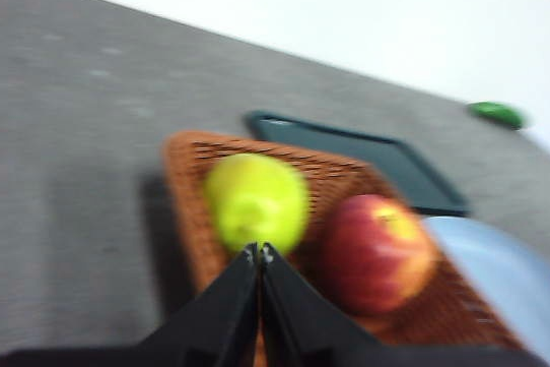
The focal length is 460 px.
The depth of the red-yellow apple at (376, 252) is 11.0 in.
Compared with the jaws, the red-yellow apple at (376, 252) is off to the right.
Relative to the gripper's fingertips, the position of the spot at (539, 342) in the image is lower.
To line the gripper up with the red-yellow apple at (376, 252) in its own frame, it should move 2.8 in to the right and 3.0 in down.
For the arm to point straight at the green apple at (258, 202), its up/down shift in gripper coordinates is 1.6 in down.
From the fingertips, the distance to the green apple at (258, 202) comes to 5.2 in.
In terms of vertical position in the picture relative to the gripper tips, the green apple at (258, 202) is further up.
